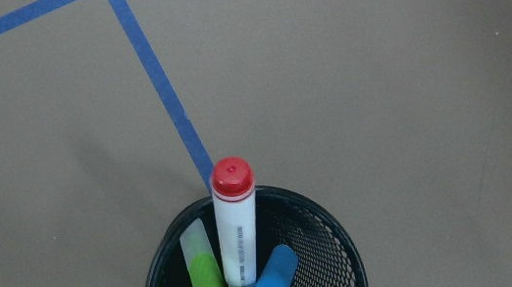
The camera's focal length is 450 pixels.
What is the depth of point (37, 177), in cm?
26.7
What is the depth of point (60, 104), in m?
0.275
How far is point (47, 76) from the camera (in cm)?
27.7
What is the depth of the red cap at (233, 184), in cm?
15.7
